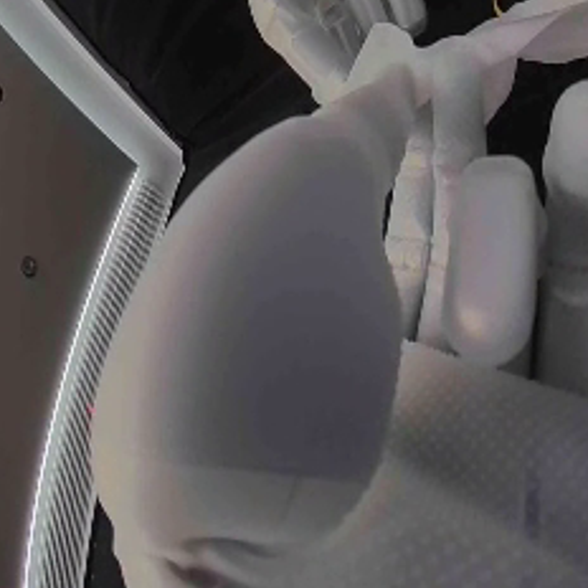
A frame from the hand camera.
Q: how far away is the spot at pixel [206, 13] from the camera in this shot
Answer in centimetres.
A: 106.5 centimetres.
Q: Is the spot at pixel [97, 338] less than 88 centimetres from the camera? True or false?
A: False.
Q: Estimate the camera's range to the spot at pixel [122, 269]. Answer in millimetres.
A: 1325 millimetres.
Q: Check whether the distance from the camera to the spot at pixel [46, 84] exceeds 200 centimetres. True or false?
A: False.
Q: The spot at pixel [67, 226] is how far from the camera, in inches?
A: 46.3 inches.
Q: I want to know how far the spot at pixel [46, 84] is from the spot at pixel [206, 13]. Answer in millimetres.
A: 711 millimetres.
